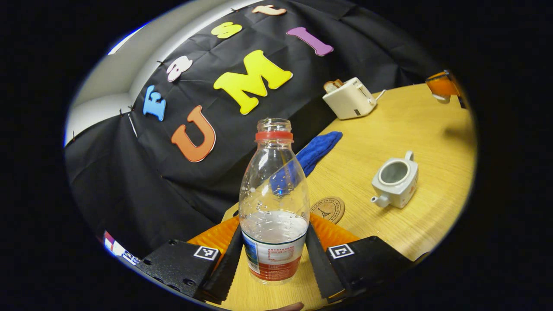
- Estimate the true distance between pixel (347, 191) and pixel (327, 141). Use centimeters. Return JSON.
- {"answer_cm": 27.1}
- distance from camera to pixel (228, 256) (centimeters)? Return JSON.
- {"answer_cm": 6.3}
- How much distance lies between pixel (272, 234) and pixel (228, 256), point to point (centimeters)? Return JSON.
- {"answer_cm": 3.8}
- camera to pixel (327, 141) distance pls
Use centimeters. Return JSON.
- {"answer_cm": 48.2}
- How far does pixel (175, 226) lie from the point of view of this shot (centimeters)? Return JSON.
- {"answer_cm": 49.9}
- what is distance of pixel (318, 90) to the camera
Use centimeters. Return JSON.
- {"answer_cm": 56.0}
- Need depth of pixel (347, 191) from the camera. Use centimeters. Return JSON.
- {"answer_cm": 26.0}
